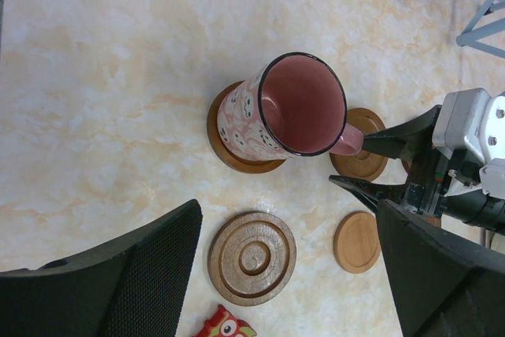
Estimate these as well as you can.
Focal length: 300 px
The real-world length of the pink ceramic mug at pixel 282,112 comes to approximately 127 mm.
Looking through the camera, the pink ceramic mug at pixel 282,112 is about 359 mm away.
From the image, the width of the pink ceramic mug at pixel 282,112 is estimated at 82 mm.
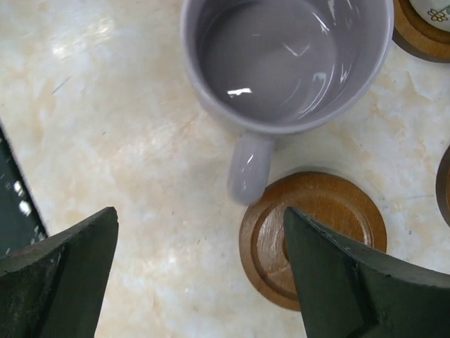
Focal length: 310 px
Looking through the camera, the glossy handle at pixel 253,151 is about 144 mm away.
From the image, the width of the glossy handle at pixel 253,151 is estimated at 19 mm.
